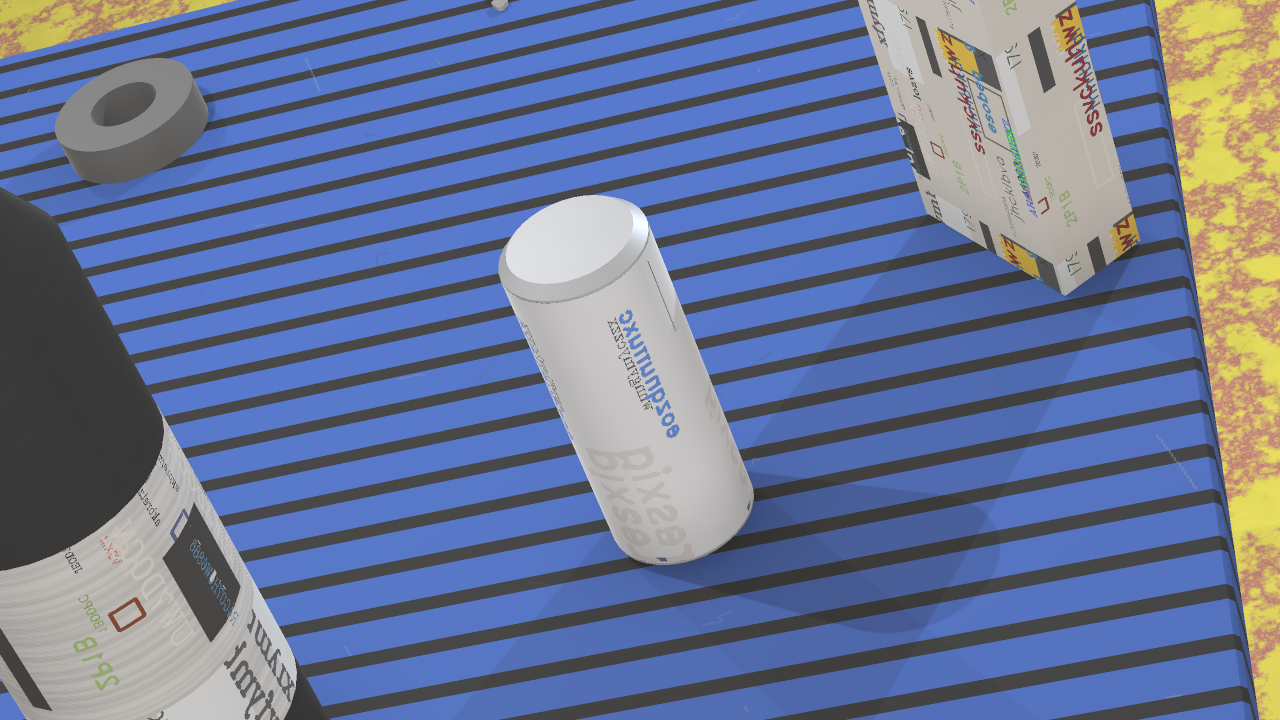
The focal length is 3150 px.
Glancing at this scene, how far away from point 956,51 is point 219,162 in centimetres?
41.9

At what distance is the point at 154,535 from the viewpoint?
996 millimetres

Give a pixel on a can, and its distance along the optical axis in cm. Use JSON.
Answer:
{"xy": [627, 378], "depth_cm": 105.9}

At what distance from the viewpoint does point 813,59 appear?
1325 mm

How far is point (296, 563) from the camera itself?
3.884 ft

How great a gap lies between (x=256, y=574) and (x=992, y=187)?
0.310m

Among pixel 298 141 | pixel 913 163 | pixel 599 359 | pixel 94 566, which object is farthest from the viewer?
pixel 298 141

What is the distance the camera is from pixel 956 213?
120.0 cm

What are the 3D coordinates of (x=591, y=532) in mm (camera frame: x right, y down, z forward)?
(-18, 63, 1146)

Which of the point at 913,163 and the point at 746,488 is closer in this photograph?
the point at 746,488

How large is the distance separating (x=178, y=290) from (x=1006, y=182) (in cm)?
38.5

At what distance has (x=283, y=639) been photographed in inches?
42.34

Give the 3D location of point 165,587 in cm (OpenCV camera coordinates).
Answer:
(-15.1, 7.2, 100.4)

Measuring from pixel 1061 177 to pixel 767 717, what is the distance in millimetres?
231

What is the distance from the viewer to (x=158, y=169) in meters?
1.418

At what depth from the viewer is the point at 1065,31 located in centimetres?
110.7

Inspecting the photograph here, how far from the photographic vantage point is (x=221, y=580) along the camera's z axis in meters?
1.028

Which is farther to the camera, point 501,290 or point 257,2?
point 257,2
